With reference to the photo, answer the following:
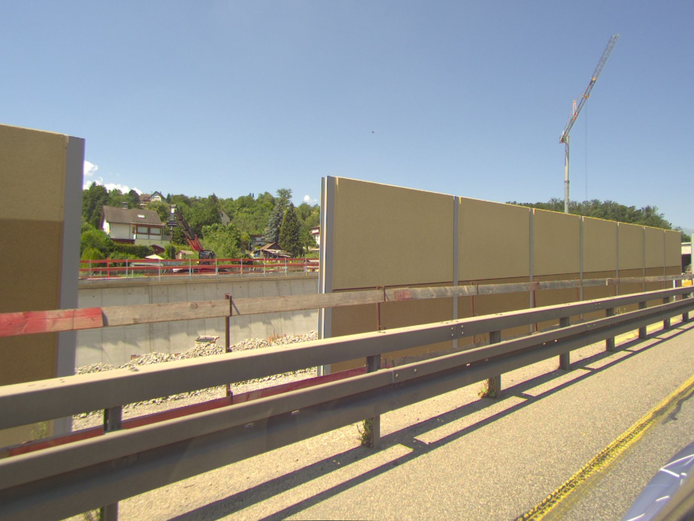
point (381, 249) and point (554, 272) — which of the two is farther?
point (554, 272)

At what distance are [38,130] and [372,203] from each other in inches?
268

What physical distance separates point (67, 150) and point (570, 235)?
18.4 metres

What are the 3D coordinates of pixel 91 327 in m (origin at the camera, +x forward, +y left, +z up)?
(24.78, 15.03, -3.76)

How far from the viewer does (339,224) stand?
977cm

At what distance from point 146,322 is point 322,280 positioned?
2133cm

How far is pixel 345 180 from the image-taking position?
9.88m

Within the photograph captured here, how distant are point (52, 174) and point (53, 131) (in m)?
0.59

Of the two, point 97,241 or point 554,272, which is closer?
point 554,272

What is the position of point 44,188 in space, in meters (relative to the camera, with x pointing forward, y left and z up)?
(5.95, 4.30, 0.99)

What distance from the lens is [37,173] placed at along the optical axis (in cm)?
589

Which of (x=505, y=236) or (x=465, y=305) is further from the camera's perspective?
(x=505, y=236)

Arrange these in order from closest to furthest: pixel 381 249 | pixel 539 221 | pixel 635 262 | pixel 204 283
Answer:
1. pixel 381 249
2. pixel 539 221
3. pixel 635 262
4. pixel 204 283

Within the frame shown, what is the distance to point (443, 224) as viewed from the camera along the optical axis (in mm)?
12501

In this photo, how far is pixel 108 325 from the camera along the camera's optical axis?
25.4 m

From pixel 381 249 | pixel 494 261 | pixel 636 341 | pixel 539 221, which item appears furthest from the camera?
pixel 539 221

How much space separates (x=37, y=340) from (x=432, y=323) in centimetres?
2224

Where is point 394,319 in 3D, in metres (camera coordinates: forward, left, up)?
(11.01, -1.21, -1.44)

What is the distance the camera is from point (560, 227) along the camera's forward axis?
17956 millimetres

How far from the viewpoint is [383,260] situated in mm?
10766

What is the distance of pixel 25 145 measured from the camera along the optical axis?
228 inches

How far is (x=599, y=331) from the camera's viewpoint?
621 centimetres

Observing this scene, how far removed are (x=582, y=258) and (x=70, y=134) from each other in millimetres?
19812
